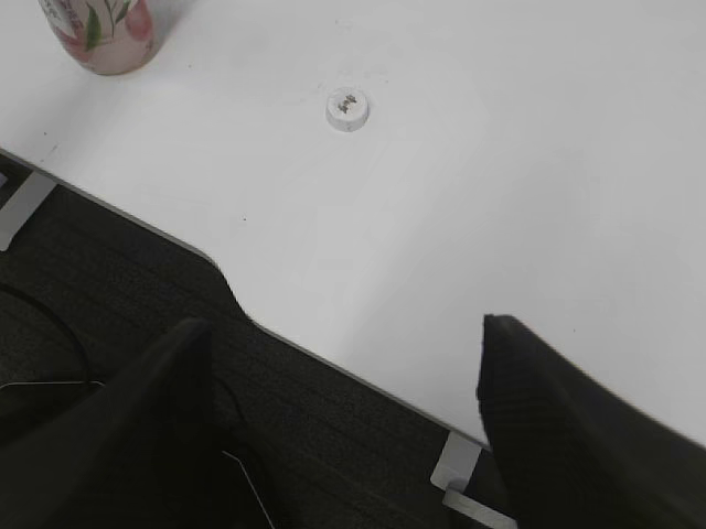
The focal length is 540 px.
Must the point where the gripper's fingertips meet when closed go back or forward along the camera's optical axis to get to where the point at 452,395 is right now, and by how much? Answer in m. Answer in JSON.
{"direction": "forward", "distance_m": 0.200}

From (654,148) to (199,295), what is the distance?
3.025ft

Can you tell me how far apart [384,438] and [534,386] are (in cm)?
99.6

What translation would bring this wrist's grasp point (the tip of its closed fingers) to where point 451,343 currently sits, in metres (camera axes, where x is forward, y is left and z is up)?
(0.211, -0.060, -0.035)

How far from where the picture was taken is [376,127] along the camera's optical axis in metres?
0.386

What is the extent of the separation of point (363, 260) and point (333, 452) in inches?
30.30

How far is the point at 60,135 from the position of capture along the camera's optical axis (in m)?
0.374

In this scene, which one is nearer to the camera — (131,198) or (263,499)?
(131,198)

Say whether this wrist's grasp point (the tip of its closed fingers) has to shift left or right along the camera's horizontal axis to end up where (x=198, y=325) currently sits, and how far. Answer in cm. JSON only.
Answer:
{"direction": "left", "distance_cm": 3.1}

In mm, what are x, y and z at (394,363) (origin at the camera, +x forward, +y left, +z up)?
(327, -23, -72)

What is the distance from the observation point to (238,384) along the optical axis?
3.469 feet

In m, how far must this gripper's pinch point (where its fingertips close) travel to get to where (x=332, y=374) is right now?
0.973

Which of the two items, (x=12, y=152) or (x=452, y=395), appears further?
(x=12, y=152)

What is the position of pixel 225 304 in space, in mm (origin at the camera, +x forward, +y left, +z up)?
(1112, 267, -124)

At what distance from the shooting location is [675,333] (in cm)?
33.9

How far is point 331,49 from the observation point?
40.9 centimetres

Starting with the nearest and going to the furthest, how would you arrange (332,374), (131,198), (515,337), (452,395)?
(515,337), (452,395), (131,198), (332,374)

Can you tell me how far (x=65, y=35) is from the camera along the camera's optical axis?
0.360m

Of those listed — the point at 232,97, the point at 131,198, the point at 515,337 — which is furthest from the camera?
the point at 232,97

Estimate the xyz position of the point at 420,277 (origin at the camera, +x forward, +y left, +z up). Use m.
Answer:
(0.346, -0.042, -0.021)

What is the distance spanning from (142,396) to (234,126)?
32.0cm

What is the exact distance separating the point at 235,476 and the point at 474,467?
0.432 meters

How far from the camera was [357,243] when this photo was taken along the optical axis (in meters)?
0.353

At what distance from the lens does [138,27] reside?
0.373m

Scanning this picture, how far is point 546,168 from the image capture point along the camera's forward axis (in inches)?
14.89

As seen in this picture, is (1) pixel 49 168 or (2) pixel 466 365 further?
(1) pixel 49 168

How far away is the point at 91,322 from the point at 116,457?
1.143m
